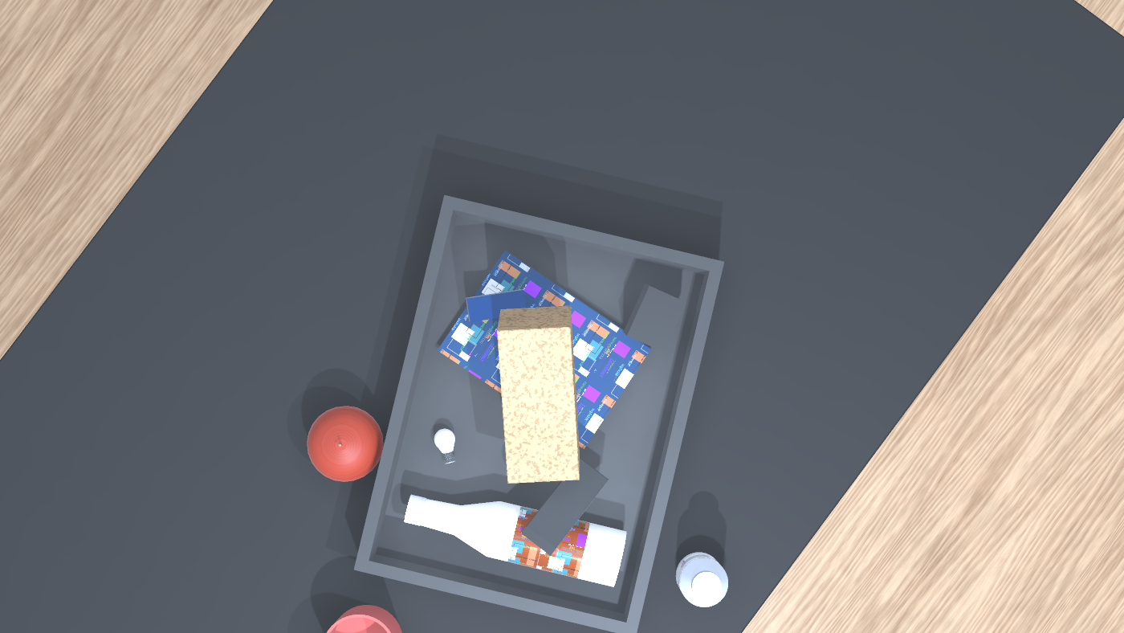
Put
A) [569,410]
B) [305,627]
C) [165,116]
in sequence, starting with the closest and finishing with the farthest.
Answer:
[569,410] → [305,627] → [165,116]

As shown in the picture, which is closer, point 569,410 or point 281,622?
point 569,410

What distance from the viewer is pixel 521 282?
79.02 inches

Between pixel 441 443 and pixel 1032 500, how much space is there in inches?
43.14

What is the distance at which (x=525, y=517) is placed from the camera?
1.96 m

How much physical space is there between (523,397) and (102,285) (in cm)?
49.8

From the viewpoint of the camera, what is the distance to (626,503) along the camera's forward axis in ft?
6.59

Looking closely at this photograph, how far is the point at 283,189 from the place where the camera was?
6.638 feet

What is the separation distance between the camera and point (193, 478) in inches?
79.24

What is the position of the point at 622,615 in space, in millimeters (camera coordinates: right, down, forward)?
(64, 318, 1985)

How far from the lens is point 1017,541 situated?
2713 millimetres

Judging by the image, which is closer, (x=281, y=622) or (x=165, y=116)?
(x=281, y=622)

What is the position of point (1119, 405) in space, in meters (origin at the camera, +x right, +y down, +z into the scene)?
(0.811, 0.129, 2.719)

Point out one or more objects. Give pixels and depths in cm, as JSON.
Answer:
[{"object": "box", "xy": [539, 394], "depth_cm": 186.1}, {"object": "block", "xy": [564, 508], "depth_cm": 193.0}]

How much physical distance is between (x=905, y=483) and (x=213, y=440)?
112.7cm

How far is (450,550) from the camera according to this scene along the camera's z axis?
2.01m

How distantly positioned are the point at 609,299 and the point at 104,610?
637 mm

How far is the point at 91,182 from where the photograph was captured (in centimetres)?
273.0
